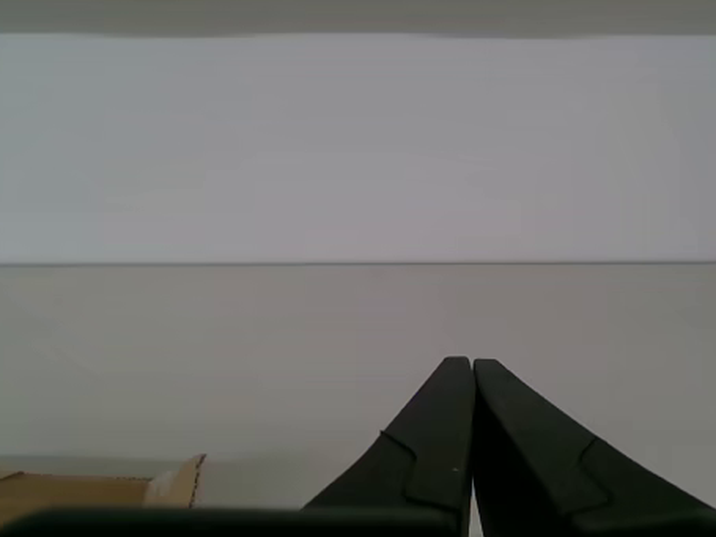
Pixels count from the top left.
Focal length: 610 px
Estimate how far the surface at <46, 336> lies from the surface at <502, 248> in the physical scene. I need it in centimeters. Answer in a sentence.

As the crow flies, the surface at <502, 248> to the surface at <46, 336> is 45.6 cm.

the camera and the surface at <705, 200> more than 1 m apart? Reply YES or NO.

NO

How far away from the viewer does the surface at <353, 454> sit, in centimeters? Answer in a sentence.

Along the camera's viewing axis, the surface at <353, 454> is 49.6 cm out.

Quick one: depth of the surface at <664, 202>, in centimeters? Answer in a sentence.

Along the camera's viewing axis, the surface at <664, 202> is 57.8 cm out.

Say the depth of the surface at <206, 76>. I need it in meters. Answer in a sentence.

Looking through the camera, the surface at <206, 76> is about 0.515 m away.

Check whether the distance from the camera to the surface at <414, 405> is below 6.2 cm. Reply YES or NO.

NO

